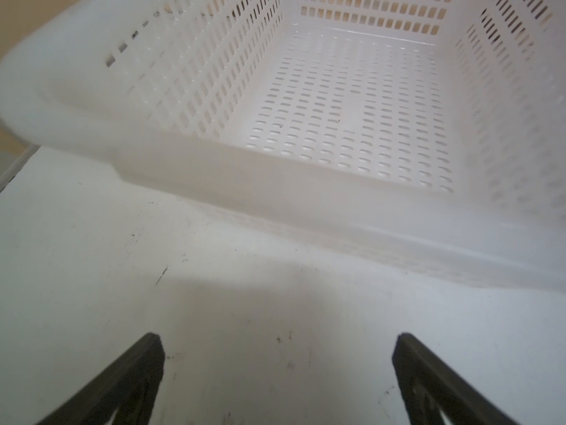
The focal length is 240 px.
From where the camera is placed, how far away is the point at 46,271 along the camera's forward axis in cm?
15.1

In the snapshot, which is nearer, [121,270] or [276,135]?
[121,270]

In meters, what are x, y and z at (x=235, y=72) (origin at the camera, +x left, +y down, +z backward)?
(0.043, -0.118, -0.213)

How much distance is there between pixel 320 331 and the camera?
0.456ft

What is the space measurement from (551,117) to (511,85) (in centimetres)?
5.0

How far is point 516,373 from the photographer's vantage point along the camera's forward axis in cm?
13.2

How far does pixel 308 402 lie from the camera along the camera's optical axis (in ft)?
0.401

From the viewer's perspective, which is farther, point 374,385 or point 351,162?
point 351,162

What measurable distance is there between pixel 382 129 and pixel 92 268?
0.251m

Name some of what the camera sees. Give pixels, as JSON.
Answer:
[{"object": "white basket", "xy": [307, 207]}]

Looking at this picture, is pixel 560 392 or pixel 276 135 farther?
pixel 276 135

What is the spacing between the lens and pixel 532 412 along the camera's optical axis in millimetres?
124

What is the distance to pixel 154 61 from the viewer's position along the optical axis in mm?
133

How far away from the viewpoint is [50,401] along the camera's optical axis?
0.389 feet

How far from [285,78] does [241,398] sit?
26.1 centimetres

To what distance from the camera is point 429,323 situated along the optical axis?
5.62 inches

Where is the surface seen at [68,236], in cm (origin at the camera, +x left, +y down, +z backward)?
(15.1, 1.6, -16.3)

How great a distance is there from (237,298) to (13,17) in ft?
1.113
